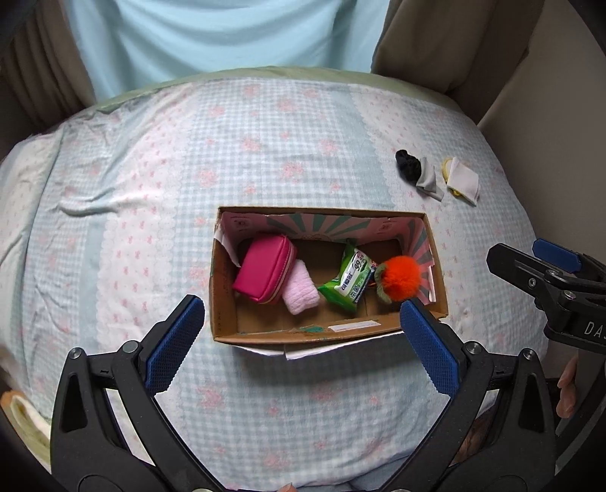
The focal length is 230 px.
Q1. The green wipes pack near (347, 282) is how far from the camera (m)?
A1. About 0.336 meters from the camera.

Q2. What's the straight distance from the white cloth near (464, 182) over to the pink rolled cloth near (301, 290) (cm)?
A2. Approximately 49.4 centimeters.

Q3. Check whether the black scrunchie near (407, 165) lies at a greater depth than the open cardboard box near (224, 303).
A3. yes

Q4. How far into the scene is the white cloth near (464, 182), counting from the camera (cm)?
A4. 49.0 centimeters, roughly.

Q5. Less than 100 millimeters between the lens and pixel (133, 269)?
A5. no

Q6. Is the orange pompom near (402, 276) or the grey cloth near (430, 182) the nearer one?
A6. The orange pompom.

